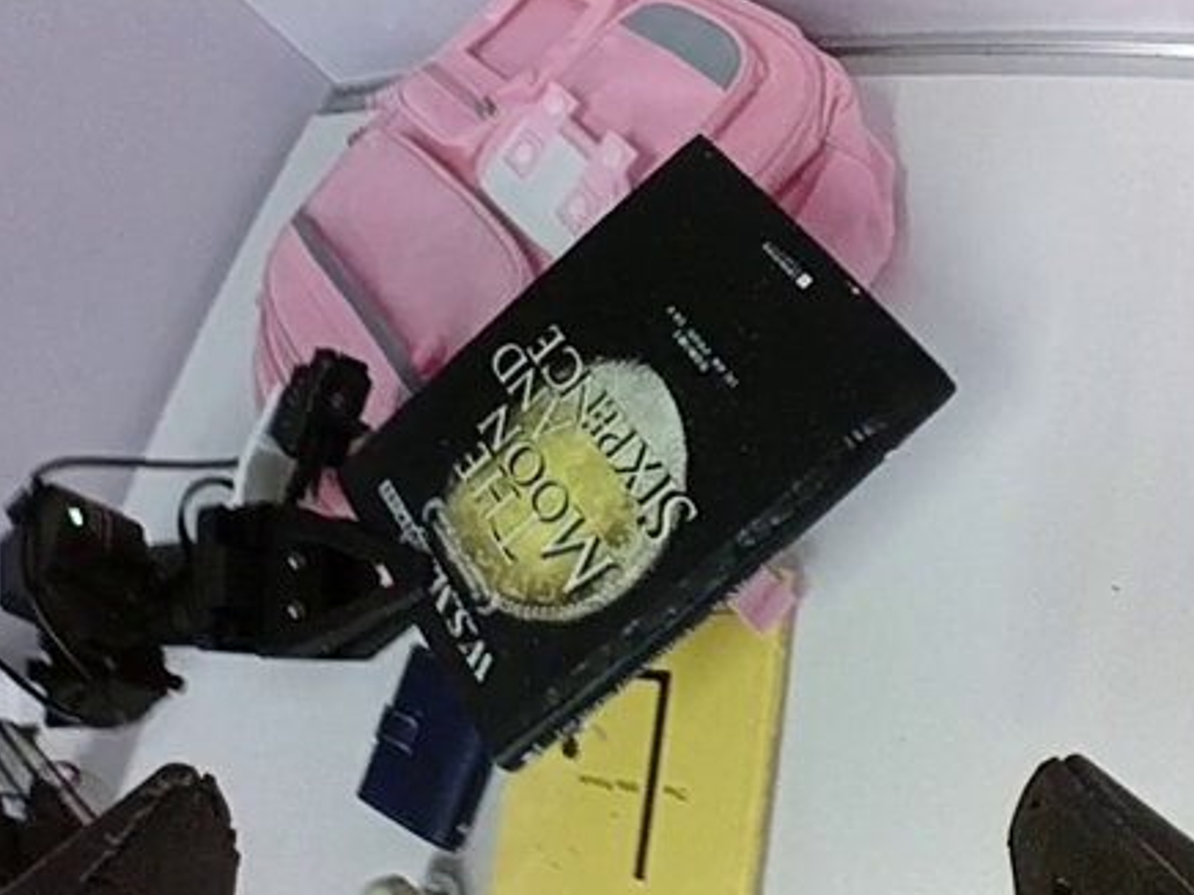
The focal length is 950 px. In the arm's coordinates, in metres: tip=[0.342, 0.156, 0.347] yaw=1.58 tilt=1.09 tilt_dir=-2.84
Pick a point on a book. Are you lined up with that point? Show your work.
Book: pixel (651, 429)
Spot straight below the gripper: (1022, 829)
Error right in the picture ≈ -0.093 m
Error up in the picture ≈ 0.150 m
Picture right, in the arm's axes = (cos(yaw), sin(yaw)) = (cos(1.58), sin(1.58)) = (-0.009, 1.000)
Picture up, in the arm's axes = (-sin(yaw), cos(yaw)) = (-1.000, -0.009)
Move = error right · picture right + error up · picture up = -0.093 · (-0.009, 1.000) + 0.150 · (-1.000, -0.009) = (-0.149, -0.094) m
Target = tip + move = (0.342, 0.156) + (-0.149, -0.094) = (0.193, 0.062) m
Length of the move = √((-0.149)² + (-0.094)²) = 0.176 m
Lined up (within 0.02 m)? 0.176 ≥ 0.02, so no
